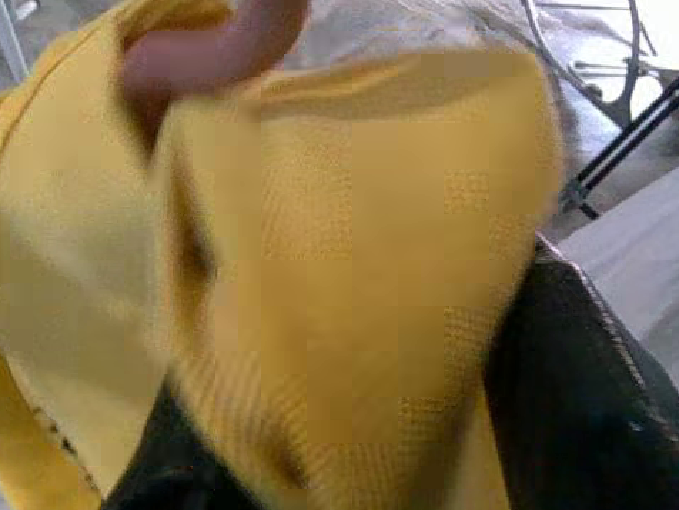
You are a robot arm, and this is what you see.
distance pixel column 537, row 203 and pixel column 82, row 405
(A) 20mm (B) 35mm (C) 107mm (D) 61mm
C
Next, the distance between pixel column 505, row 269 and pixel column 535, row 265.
6mm
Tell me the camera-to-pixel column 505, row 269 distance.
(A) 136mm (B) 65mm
B
